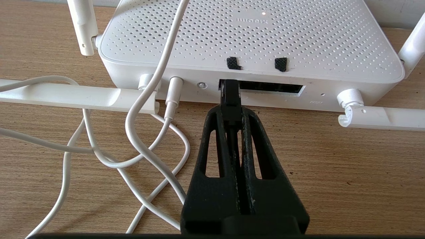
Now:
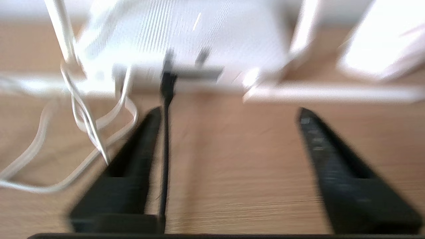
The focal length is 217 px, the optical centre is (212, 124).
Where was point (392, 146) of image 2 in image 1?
out of view
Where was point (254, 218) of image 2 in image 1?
out of view
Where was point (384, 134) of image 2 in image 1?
out of view
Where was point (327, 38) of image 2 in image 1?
out of view
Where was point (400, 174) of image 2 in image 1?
out of view
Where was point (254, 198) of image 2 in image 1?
out of view
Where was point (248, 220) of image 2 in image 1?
out of view
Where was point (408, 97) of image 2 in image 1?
out of view
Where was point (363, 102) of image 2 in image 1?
out of view
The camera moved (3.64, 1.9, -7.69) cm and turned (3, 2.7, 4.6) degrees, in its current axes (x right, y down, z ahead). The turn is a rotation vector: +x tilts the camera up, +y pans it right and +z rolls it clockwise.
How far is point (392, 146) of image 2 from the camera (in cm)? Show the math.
Same point in image 1: out of view, so can't triangulate
Estimated depth: about 21.0 cm
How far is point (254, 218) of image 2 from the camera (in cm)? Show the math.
Same point in image 1: out of view, so can't triangulate
Estimated depth: about 17.3 cm
